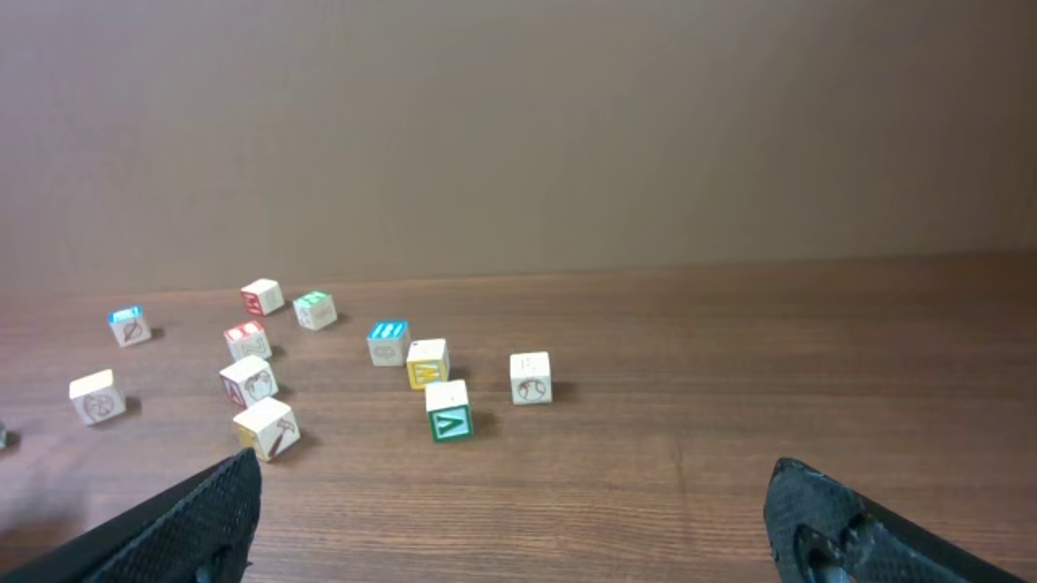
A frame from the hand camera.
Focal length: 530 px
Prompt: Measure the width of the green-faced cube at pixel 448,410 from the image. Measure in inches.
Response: 1.1 inches

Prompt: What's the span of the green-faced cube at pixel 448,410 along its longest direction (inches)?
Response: 1.6 inches

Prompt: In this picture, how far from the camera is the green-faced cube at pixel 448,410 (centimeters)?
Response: 36.9 centimeters

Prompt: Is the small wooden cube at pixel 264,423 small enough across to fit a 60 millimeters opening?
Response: Yes

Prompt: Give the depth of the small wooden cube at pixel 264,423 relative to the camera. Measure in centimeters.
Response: 36.8 centimeters

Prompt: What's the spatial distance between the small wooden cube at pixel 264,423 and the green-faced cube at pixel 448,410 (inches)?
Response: 5.1 inches

